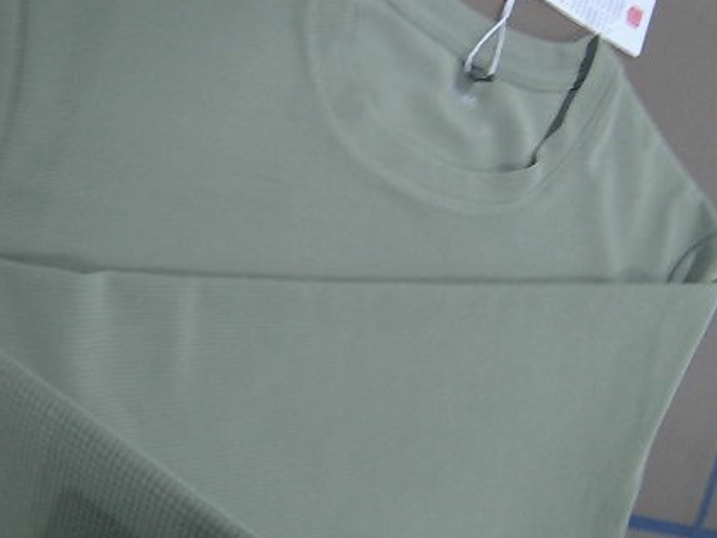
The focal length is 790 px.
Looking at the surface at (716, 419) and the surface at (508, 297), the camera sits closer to the surface at (508, 297).
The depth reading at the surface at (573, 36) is nineteen inches.
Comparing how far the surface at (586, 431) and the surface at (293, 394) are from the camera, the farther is the surface at (586, 431).
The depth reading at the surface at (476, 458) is nineteen inches.
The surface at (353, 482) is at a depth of seventeen inches.
